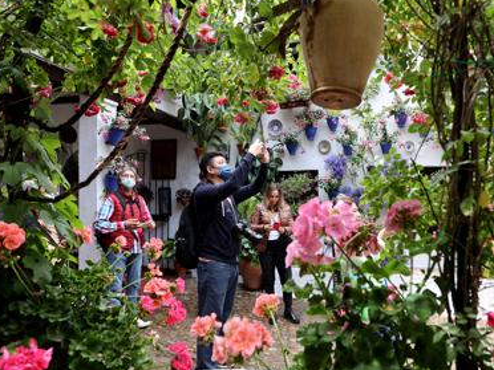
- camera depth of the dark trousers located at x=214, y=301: 4.08 metres
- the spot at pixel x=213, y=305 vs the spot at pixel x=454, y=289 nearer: The spot at pixel x=454, y=289
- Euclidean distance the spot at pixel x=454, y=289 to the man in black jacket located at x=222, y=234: 2.50 metres
